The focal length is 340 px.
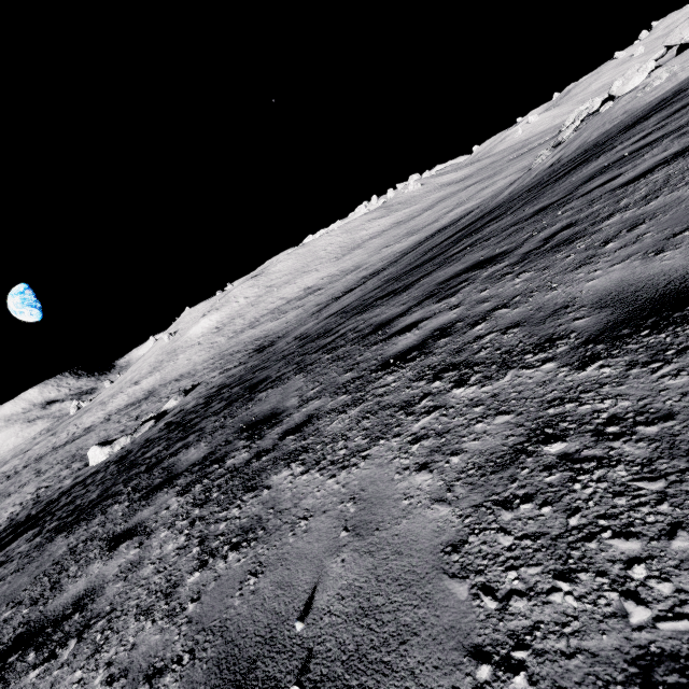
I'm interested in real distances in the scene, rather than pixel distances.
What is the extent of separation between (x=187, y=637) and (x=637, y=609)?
192 centimetres

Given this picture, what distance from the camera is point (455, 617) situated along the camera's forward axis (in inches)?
42.2

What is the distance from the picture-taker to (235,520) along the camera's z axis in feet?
8.39

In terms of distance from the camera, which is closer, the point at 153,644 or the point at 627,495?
the point at 627,495

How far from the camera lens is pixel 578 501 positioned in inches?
46.0

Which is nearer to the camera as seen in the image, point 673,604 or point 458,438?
point 673,604

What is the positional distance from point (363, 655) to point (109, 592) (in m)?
2.68

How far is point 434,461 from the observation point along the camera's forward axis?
181cm

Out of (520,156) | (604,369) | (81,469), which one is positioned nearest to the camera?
(604,369)

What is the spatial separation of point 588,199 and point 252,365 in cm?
1560

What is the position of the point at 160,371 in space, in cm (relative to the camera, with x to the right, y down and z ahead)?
(-3312, 495, 6216)

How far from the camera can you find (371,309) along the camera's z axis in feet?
27.7

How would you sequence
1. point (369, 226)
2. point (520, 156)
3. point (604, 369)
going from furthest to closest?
point (369, 226), point (520, 156), point (604, 369)

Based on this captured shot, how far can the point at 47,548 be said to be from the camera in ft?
18.3

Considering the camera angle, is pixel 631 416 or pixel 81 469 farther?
pixel 81 469

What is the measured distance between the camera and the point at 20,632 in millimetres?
3070

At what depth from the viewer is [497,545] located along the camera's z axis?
1198 millimetres

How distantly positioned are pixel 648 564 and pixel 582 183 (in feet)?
25.5

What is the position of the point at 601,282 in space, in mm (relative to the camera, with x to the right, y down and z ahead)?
(1855, -447, 2488)

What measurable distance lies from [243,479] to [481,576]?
99.9 inches

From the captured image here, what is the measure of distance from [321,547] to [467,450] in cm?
88

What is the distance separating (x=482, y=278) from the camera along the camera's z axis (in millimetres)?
4641

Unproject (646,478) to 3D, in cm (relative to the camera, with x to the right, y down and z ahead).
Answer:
(97, 43, 110)
